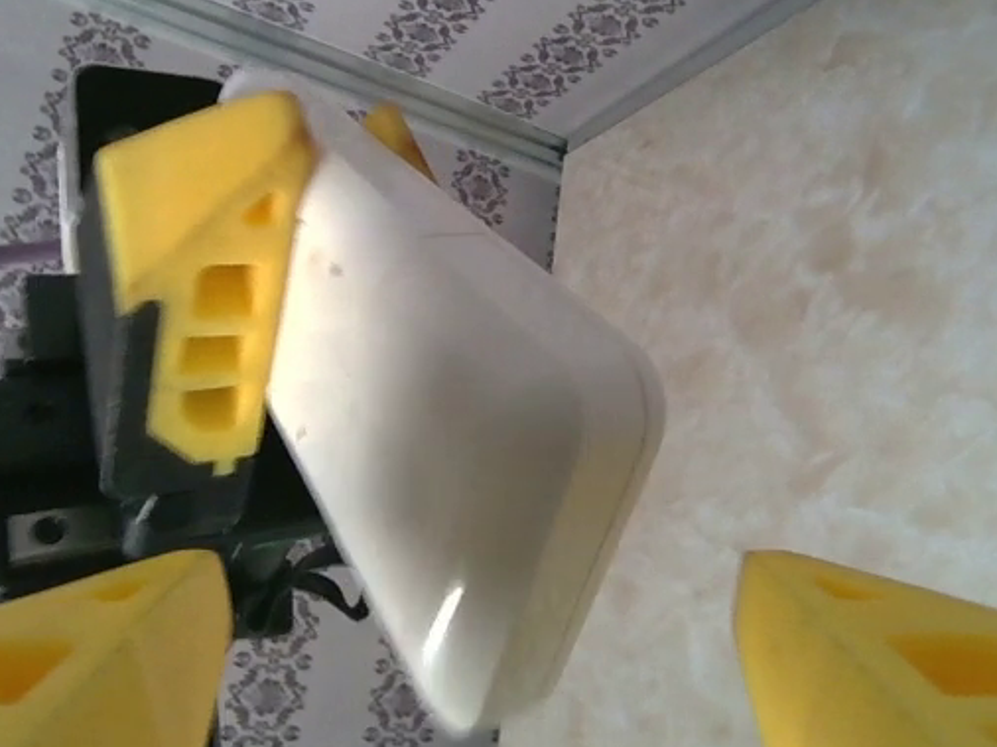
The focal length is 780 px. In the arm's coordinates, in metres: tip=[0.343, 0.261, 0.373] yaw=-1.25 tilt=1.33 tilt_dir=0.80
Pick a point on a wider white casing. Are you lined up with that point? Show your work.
Wider white casing: pixel (458, 466)
Spot straight below the gripper: (482, 588)
Error right in the image ~ 0.010 m, after correcting for the viewing angle (in raw pixels, the point is left of the landing spot)
Error up in the image ~ 0.010 m
Image right, in the arm's axes = (cos(yaw), sin(yaw)) = (cos(-1.25), sin(-1.25)) = (0.315, -0.949)
Image up, in the arm's axes = (-sin(yaw), cos(yaw)) = (0.949, 0.315)
Move = error right * image right + error up * image up = 0.010 * (0.315, -0.949) + 0.010 * (0.949, 0.315) = (0.013, -0.006) m
Goal = tip + move = (0.343, 0.261) + (0.013, -0.006) = (0.356, 0.255) m
Distance to move = sqrt(0.013**2 + (-0.006)**2) = 0.014 m
Lined up (within 0.02 m)? 0.014 < 0.02, so yes
